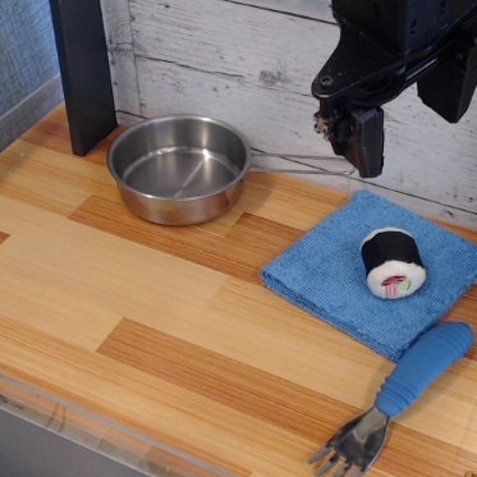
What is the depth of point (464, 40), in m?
0.356
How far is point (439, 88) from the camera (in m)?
0.388
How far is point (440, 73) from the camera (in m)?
0.380
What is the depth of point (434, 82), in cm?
38.9
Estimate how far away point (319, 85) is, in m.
0.327
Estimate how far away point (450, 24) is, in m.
0.337
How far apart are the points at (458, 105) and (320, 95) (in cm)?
9.4
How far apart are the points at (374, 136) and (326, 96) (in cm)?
3.6
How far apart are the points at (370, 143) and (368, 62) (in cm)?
3.7
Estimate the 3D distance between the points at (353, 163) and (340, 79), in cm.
6.3
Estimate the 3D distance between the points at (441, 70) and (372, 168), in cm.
6.0
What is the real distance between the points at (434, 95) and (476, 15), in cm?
5.0
